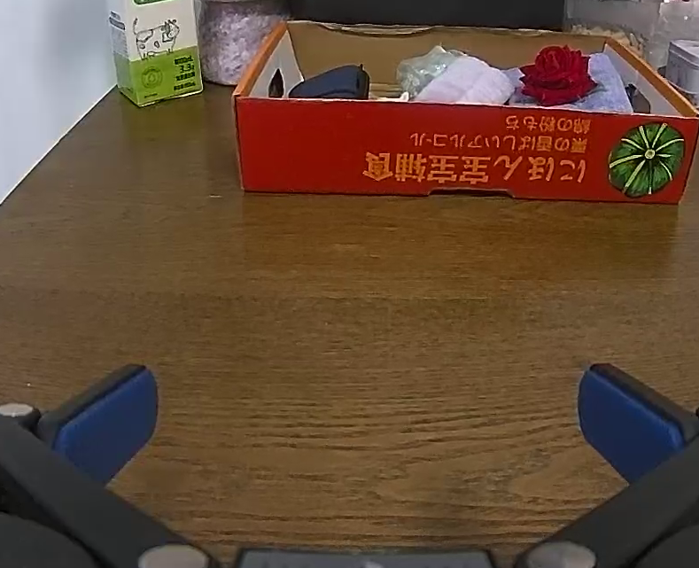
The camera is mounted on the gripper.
### Please identify which of the spot at (254, 449) and the spot at (669, 36) is nearest the camera.
spot at (254, 449)

### Please identify which of the spot at (567, 518) and the spot at (213, 96) is nearest the camera.
spot at (567, 518)

### Please identify which of the spot at (368, 486) and the spot at (514, 259) is nearest the camera.
spot at (368, 486)

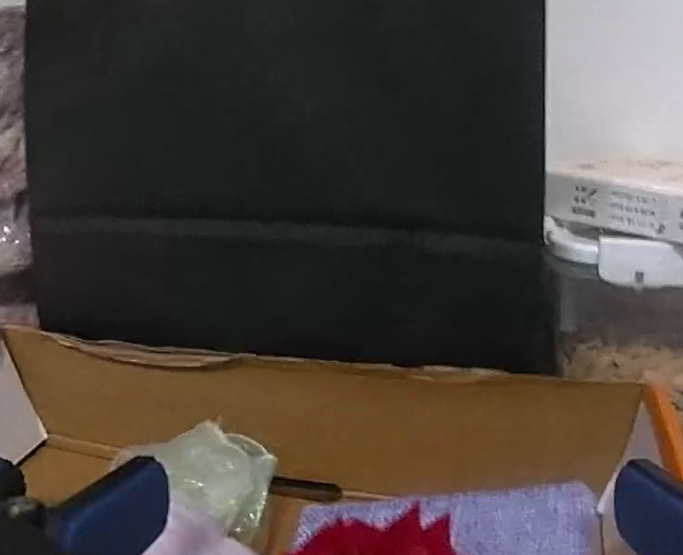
### Please identify which of the spot at (146, 507) and the spot at (27, 130) is nearest the camera.
spot at (146, 507)

### Please identify which of the spot at (161, 419) and the spot at (423, 17) is nearest the camera.
spot at (423, 17)

### Please identify which of the spot at (516, 100) and the spot at (185, 42) is nearest the camera.
spot at (516, 100)

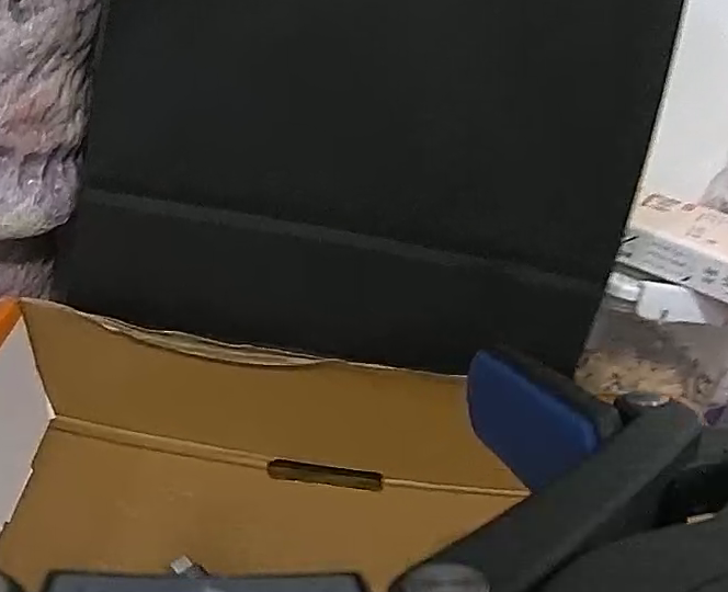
### Please identify which of the spot at (712, 230) and the spot at (60, 8) is nearest the camera.
spot at (60, 8)

### Please identify which of the spot at (254, 327) and the spot at (144, 548) is nearest the camera.
spot at (144, 548)

